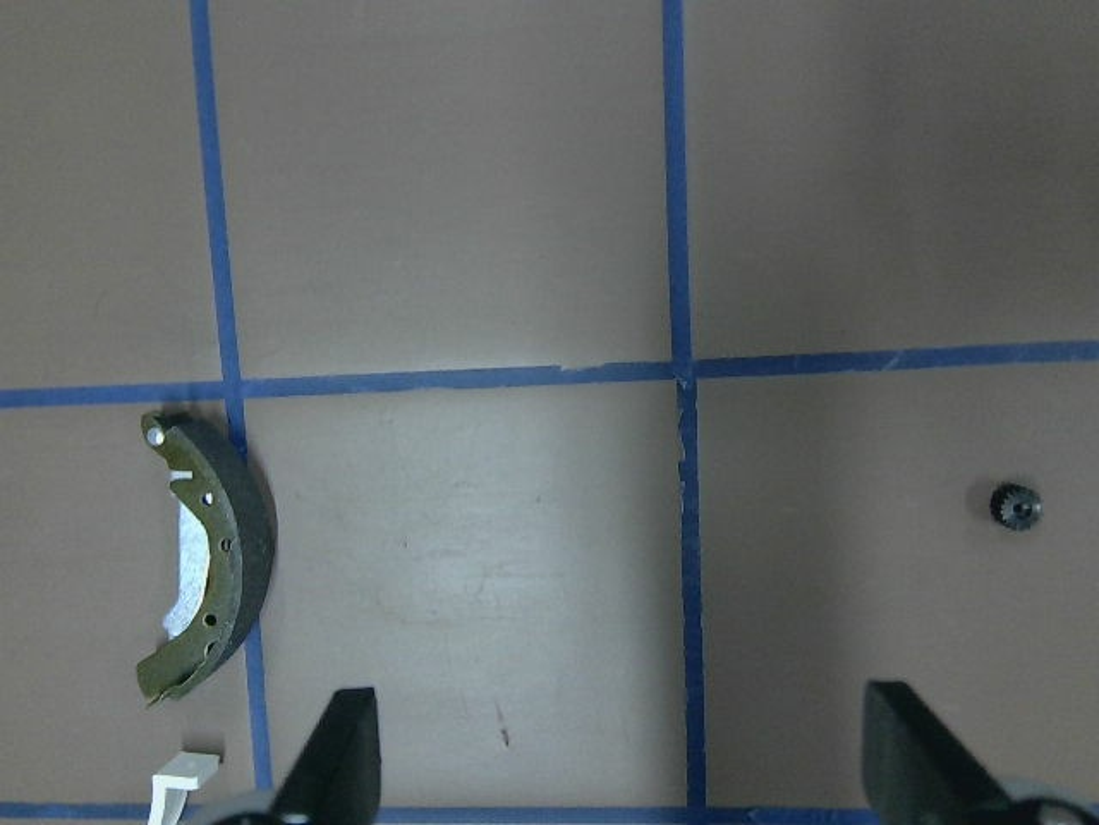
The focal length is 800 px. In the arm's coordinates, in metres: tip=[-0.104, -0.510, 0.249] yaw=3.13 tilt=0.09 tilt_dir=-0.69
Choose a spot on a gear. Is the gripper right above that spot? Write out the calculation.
Gear: at (1017, 506)
Going straight down, the gripper lands at: (617, 497)
Gap right in the image ≈ 0.199 m
Gap up in the image ≈ -0.007 m
Image right, in the arm's axes = (cos(yaw), sin(yaw)) = (cos(3.13), sin(3.13)) = (-1.000, 0.012)
Image up, in the arm's axes = (-sin(yaw), cos(yaw)) = (-0.012, -1.000)
Move = gap right * image right + gap up * image up = 0.199 * (-1.000, 0.012) + (-0.007) * (-0.012, -1.000) = (-0.199, 0.009) m
New position = tip + move = (-0.104, -0.510) + (-0.199, 0.009) = (-0.303, -0.501) m
Distance to move = sqrt((-0.199)^2 + 0.009^2) = 0.199 m
Lined up (within 0.02 m)? 0.199 >= 0.02, so no
